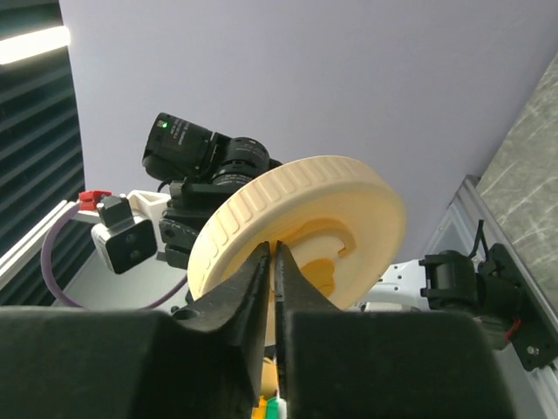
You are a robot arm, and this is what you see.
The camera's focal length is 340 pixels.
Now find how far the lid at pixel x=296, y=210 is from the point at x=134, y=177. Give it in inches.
31
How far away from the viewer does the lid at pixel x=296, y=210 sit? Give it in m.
0.14
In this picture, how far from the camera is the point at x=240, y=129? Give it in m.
0.73
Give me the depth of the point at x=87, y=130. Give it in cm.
78
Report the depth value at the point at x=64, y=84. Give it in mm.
2736
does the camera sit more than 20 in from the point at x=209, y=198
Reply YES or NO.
NO
